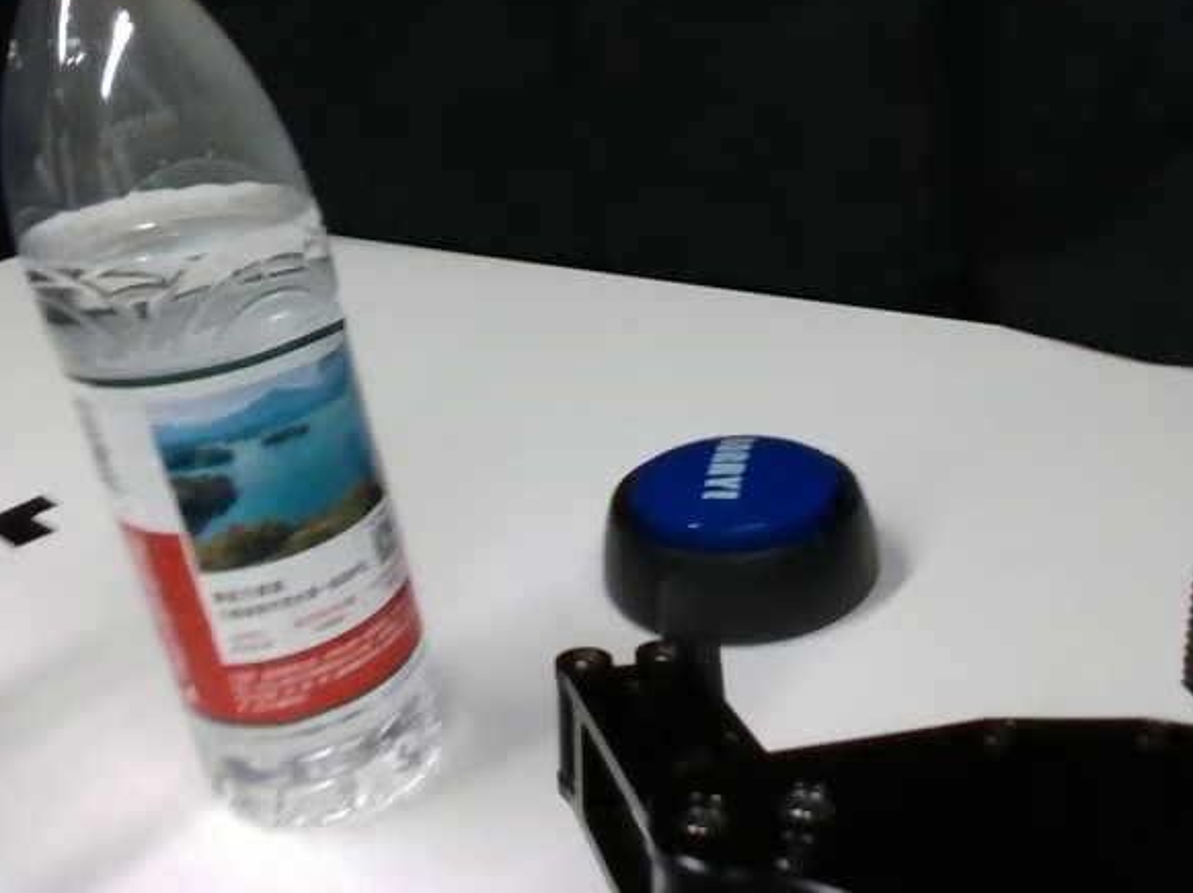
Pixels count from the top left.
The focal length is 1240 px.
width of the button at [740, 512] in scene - 83 mm
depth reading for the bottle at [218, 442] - 264 mm
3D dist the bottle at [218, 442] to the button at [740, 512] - 155 mm
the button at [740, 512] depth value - 363 mm
